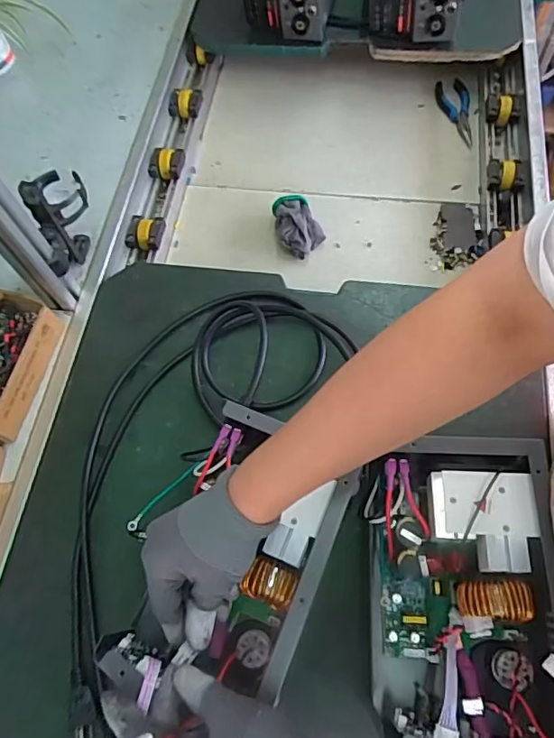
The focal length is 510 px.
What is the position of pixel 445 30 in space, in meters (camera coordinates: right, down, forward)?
(0.281, -0.566, 0.860)

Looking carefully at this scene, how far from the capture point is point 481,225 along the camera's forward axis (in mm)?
817

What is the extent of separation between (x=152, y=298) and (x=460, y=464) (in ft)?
1.502

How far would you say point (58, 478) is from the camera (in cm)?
61.5

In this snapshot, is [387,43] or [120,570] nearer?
[120,570]

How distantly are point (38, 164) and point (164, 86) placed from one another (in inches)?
10.42

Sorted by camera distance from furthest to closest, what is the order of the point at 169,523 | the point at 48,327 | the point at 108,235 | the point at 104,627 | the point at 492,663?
the point at 108,235 → the point at 48,327 → the point at 104,627 → the point at 492,663 → the point at 169,523

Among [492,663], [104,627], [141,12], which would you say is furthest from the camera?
[141,12]

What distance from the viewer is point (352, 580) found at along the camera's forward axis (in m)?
0.566

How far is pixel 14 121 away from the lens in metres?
0.886

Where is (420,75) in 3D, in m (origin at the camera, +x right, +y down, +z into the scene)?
(0.264, -0.543, 0.952)

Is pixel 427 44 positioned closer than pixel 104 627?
No

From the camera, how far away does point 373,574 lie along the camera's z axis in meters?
0.502

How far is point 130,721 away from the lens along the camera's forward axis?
34.6 cm

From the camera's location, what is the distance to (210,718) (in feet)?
1.127

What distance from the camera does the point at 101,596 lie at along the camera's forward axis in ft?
1.813

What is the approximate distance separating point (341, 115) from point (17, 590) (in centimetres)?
89.6

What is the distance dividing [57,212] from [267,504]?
0.506 metres

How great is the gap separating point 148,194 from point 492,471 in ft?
2.265

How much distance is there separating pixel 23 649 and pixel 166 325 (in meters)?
0.404

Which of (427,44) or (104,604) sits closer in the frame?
(104,604)

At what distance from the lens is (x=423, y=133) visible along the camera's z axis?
0.917m

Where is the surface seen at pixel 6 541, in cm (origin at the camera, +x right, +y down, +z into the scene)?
(-31.7, 20.3, 60.4)
